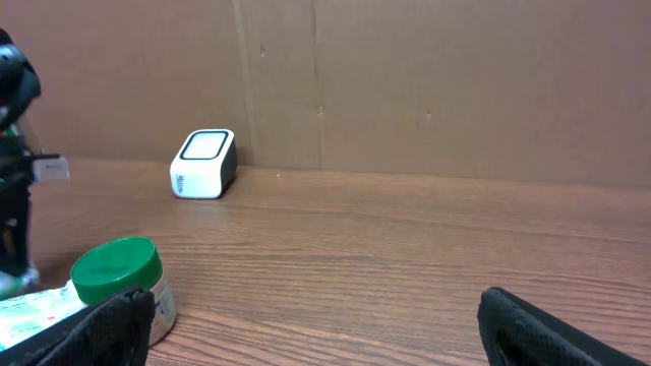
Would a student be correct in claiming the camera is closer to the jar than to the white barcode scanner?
yes
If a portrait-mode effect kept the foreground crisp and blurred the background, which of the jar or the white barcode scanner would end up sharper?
the jar
